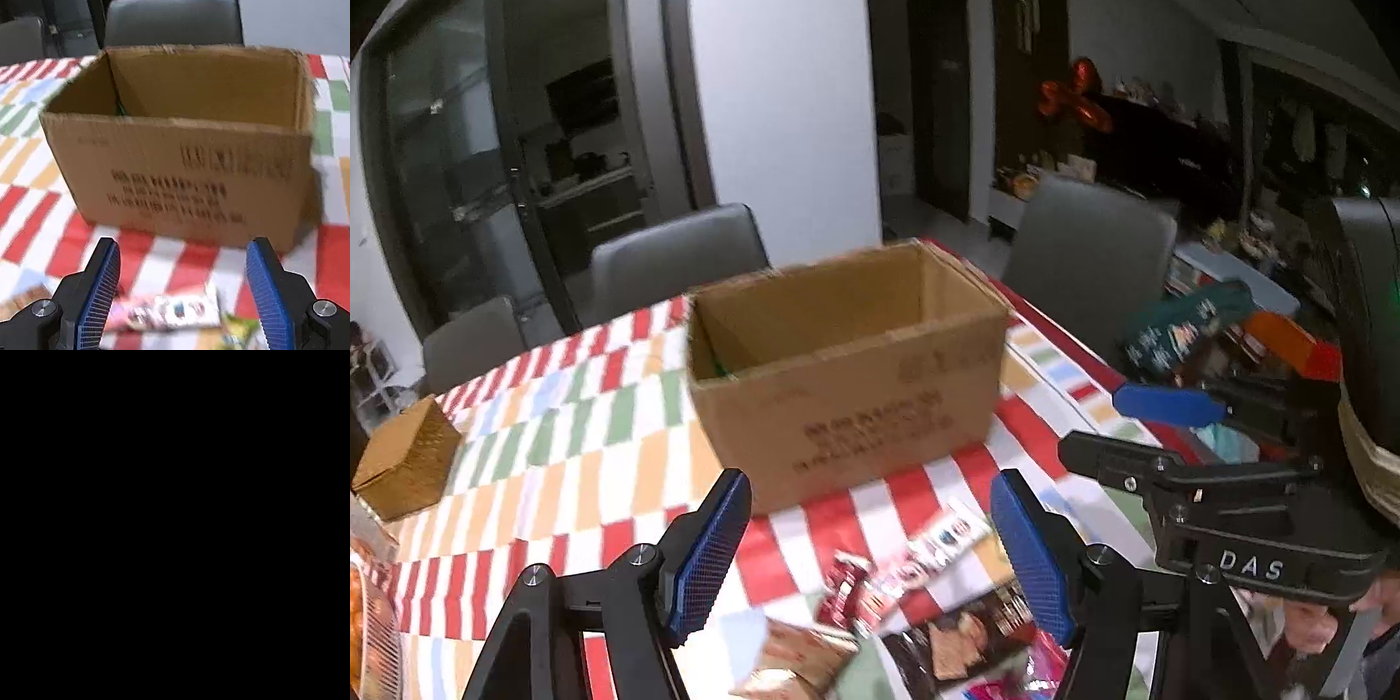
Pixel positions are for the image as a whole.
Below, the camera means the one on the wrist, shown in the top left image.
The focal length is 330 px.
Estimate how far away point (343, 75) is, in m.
0.56
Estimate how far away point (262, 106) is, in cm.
35.8
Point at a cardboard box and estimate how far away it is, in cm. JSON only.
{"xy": [189, 158], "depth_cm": 24.6}
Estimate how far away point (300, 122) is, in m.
0.30
